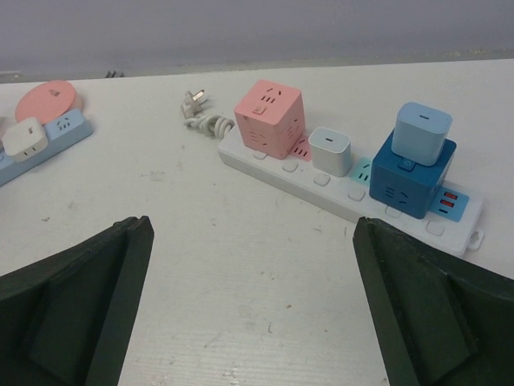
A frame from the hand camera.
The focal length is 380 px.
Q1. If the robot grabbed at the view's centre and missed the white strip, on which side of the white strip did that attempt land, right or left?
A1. left

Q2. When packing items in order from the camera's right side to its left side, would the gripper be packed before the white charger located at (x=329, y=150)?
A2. no

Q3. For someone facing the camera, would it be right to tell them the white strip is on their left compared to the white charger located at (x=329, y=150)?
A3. yes

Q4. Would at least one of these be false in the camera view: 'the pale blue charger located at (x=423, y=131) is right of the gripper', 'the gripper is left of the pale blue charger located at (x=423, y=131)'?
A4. no

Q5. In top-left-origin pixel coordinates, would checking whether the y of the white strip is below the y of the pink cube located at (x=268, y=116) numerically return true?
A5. no

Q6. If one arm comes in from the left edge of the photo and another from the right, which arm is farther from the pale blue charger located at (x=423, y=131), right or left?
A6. left

